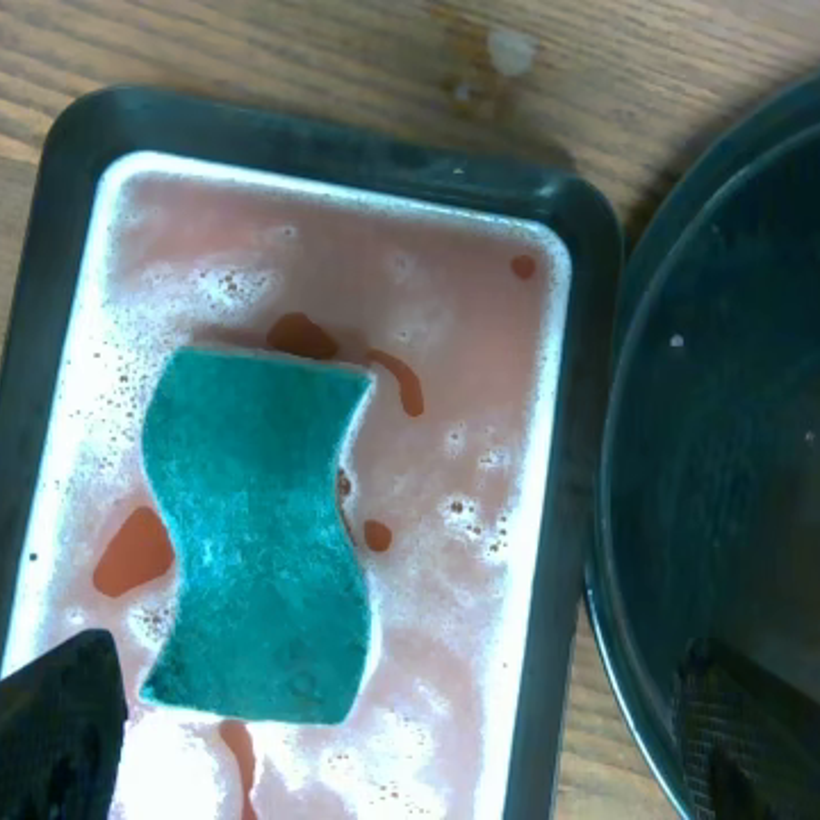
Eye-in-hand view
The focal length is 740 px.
How far left/right must the TCP travel to sit in line with the teal sponge? Tell me briefly.

4.5 cm left, roughly.

What is the fingertip distance to the small tray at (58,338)? Tell me briefly.

approx 20.1 cm

How much reach is still needed along the approach axis to get level with the teal sponge? Tell me briefly.

12.1 cm in the pointing direction.

